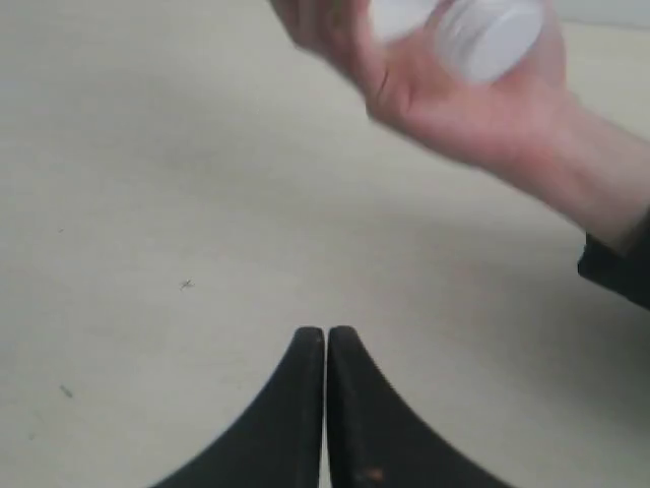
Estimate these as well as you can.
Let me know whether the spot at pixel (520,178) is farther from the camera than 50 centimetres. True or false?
False
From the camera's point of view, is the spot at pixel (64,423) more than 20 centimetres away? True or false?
True
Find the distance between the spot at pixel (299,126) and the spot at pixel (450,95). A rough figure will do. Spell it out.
Twenty-nine centimetres
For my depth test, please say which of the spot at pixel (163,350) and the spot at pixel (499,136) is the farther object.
The spot at pixel (163,350)
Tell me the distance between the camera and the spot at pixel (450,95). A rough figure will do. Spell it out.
Twenty centimetres
